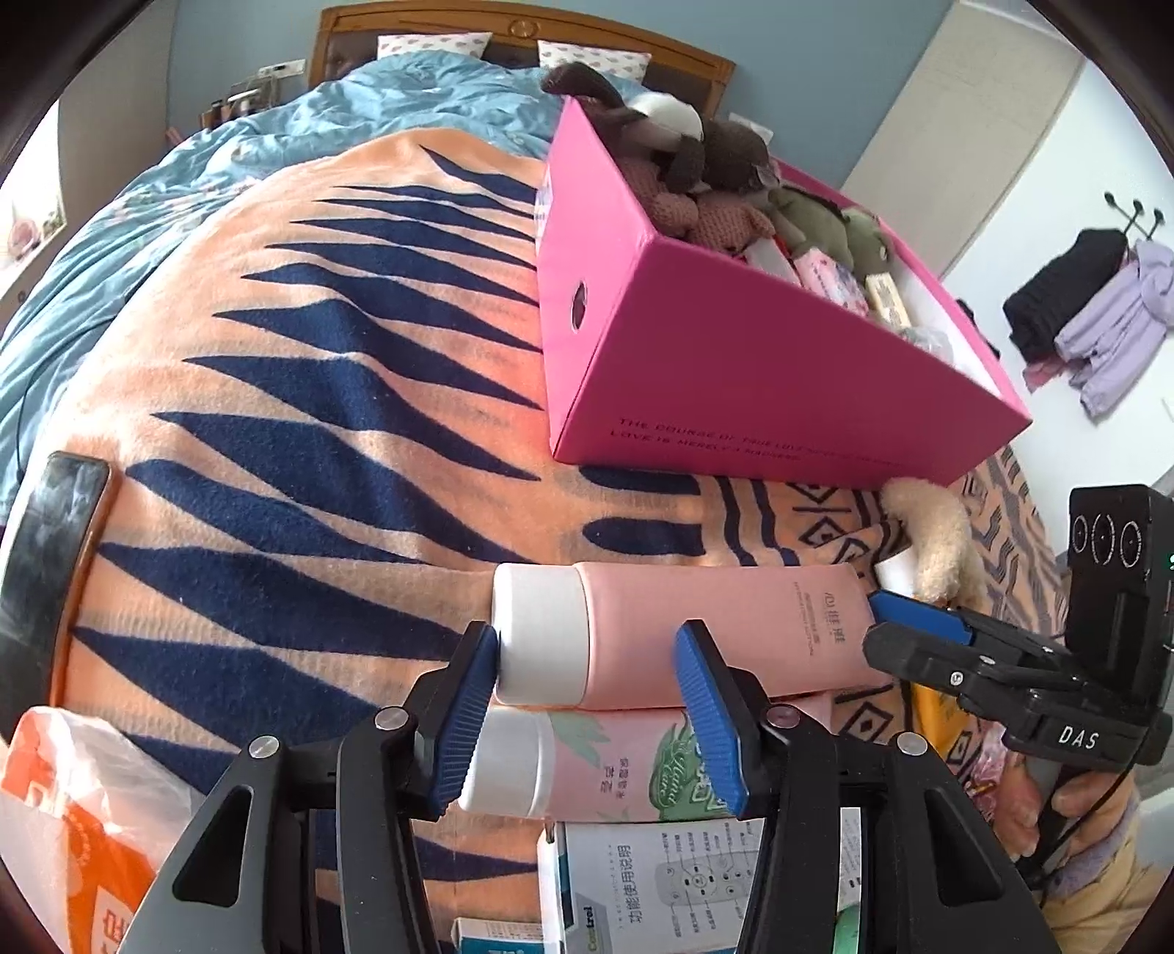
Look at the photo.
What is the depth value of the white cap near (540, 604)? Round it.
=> 0.12m.
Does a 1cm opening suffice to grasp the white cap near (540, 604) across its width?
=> Nope.
